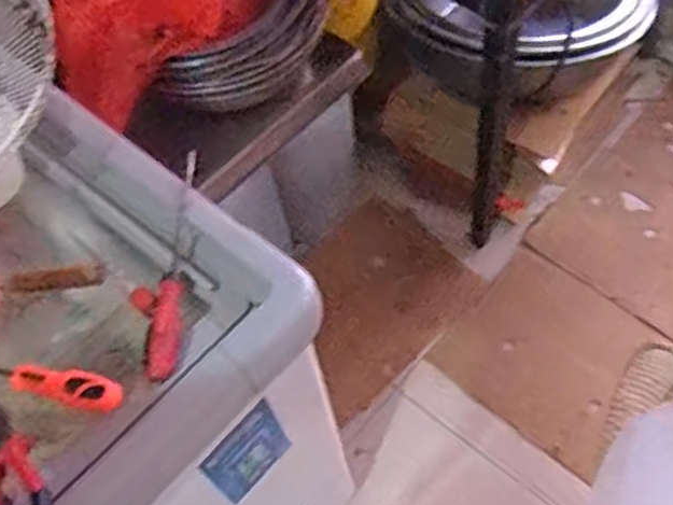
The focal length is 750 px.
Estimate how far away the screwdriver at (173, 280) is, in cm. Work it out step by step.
Edges: (188, 152), (160, 381)
Physical size across the line of sight ≈ 23.5 cm
Size in pixels = √((188 - 160)² + (381 - 152)²) = 231 px
Depth = focal length · physical size / size in pixels = 750 · 23.5 / 231 = 76.3 cm
